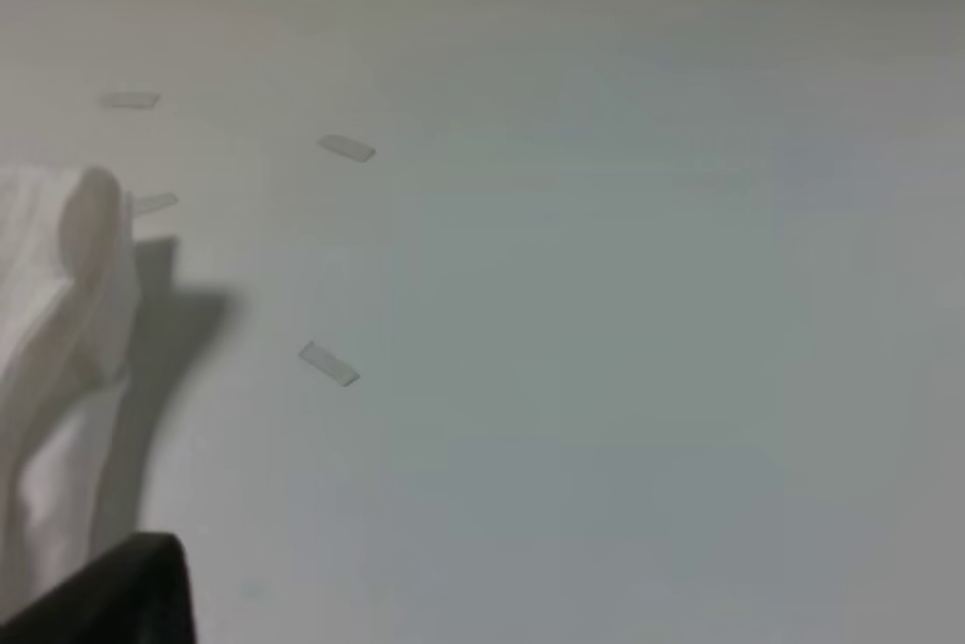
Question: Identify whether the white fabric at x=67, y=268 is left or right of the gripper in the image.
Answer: Easy: left.

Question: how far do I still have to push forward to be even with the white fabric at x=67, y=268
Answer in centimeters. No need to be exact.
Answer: Approx. 31 cm.

